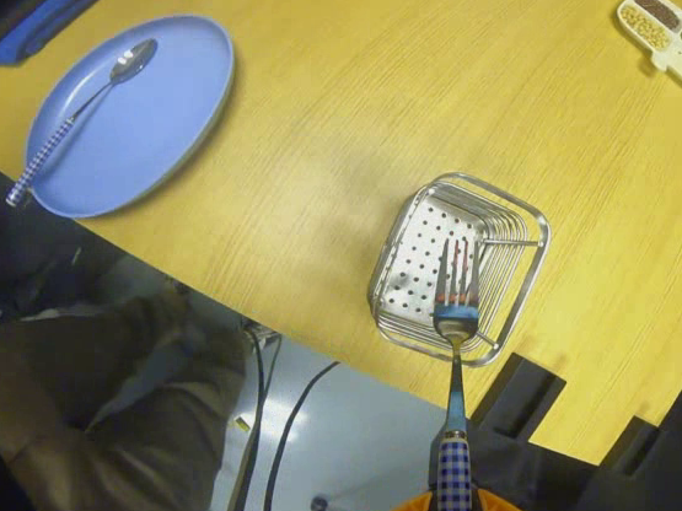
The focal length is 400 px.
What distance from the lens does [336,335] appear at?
1.026ft

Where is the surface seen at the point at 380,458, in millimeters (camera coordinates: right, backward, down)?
(85, -1018, 662)

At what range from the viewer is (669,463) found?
0.47 meters

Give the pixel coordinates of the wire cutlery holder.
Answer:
(510, 237)

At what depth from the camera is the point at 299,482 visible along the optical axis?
40.42 inches

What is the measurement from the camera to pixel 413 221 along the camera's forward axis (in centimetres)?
30.4

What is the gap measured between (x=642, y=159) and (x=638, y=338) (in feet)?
0.67

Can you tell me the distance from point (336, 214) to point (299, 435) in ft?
3.10

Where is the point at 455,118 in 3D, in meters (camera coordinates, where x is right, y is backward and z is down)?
(0.083, -0.304, -0.131)

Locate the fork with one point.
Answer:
(456, 372)

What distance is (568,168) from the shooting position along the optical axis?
30.0cm

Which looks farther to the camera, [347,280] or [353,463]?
[353,463]

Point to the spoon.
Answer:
(86, 108)

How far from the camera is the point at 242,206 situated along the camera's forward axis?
31.3 cm

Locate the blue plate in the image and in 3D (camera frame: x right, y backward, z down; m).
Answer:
[154, 127], at (-0.168, -0.305, -0.133)

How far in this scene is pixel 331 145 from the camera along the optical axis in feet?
1.01

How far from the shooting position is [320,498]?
1024 mm

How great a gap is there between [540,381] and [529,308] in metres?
0.07

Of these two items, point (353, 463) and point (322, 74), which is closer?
point (322, 74)

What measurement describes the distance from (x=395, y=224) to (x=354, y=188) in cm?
4.5

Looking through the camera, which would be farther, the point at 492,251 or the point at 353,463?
the point at 353,463
